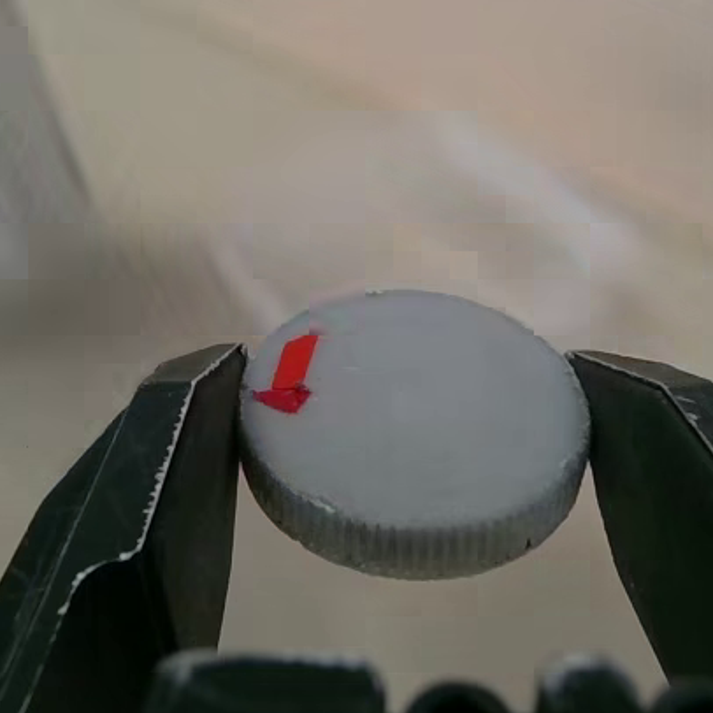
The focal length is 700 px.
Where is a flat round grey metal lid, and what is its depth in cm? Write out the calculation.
Pixel: (415, 427)
Opposite edges: (241, 434), (589, 434)
Apparent size = 589 - 241 = 348 px
Physical size ≈ 4.5 cm
Depth = focal length * physical size / apparent size = 700 * 4.5 / 348 = 9.1 cm
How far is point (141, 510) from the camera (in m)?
0.06
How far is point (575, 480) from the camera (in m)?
0.09
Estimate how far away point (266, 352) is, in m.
0.10
